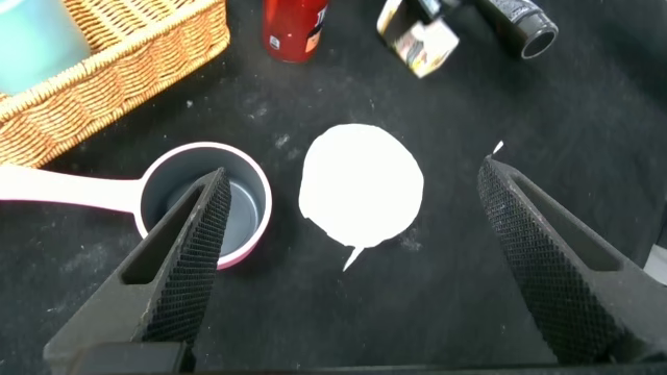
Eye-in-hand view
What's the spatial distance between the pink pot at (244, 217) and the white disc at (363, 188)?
Approx. 0.101 m

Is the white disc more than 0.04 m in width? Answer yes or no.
Yes

